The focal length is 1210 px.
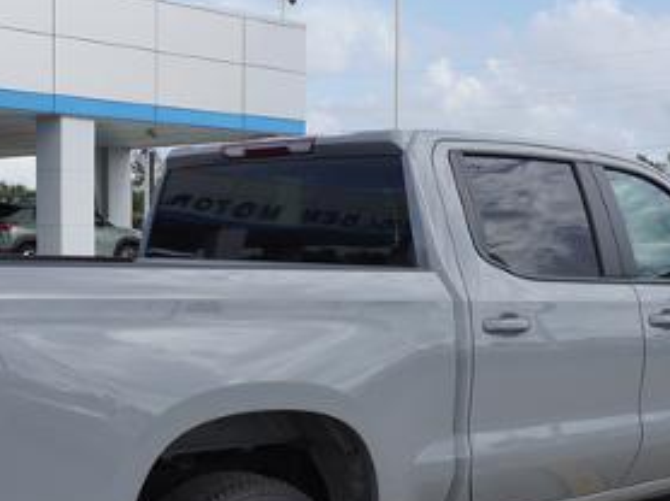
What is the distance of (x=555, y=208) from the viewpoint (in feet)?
16.2

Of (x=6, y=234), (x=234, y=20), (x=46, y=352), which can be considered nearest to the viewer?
(x=46, y=352)

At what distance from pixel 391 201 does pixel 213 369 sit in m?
1.25

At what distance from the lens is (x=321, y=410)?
378cm

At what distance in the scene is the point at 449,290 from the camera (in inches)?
168

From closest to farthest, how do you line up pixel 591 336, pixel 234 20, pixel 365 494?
pixel 365 494 < pixel 591 336 < pixel 234 20

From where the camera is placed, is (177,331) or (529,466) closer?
(177,331)

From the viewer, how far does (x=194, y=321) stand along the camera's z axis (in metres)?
3.46

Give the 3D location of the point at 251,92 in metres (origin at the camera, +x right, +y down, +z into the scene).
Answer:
(-2.06, -3.86, 30.05)

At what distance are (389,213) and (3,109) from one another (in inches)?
874

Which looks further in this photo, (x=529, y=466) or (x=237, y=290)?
(x=529, y=466)

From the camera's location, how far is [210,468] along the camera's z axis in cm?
398

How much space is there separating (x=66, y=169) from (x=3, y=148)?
973 centimetres

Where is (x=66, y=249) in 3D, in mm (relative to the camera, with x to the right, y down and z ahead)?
(-5700, -26, 25465)

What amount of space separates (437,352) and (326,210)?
2.67ft

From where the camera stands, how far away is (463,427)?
427cm

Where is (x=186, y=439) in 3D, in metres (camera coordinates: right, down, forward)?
(-0.44, 0.56, 3.55)

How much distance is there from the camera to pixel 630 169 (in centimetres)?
538

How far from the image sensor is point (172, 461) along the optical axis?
380 centimetres

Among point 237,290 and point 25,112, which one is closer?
point 237,290

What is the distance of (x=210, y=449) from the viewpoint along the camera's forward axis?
3.68 metres

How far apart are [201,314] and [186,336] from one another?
9cm

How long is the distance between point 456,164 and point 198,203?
1221mm
